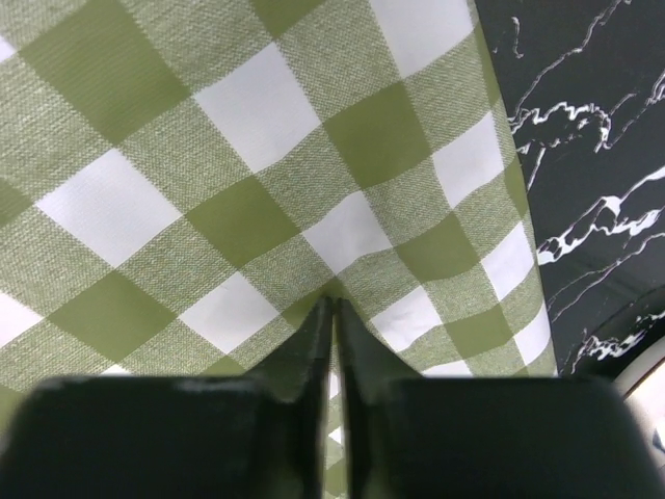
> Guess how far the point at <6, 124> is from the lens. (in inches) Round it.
~3 in
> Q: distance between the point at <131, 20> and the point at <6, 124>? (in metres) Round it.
~0.04 m
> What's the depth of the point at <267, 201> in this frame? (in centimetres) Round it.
~12 cm
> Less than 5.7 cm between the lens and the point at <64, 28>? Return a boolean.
false
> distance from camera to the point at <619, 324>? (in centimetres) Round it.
~26 cm
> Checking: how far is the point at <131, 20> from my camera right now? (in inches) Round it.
~3 in
